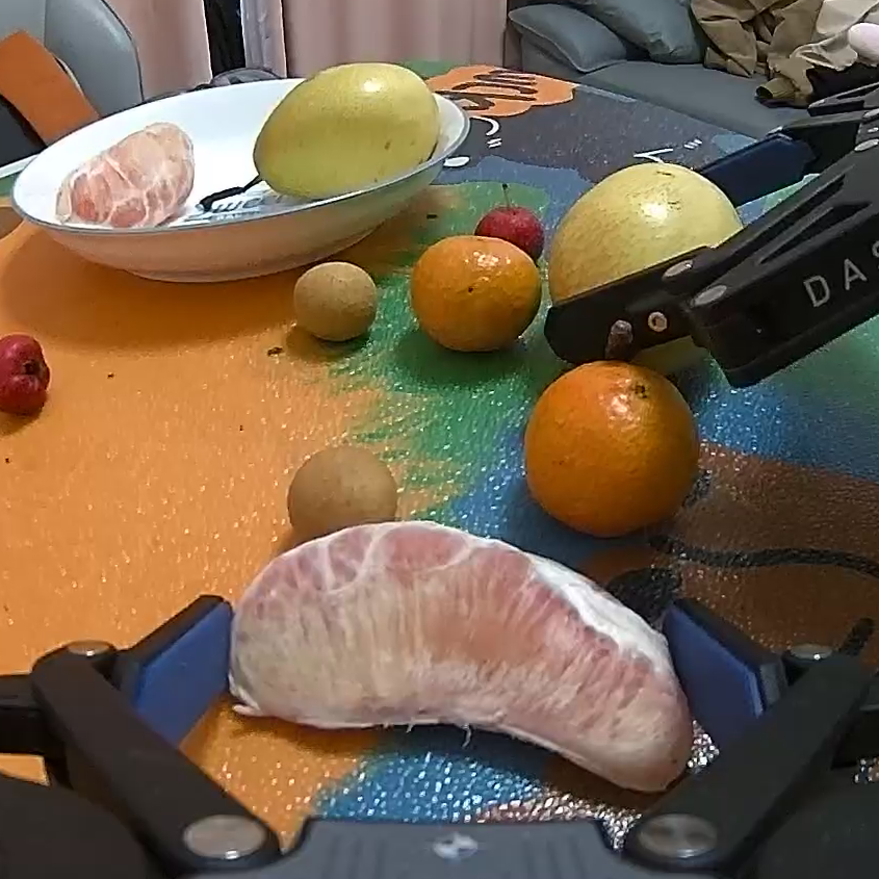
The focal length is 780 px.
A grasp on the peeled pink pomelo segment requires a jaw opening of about 34 mm.
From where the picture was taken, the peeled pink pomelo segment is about 130 mm away.
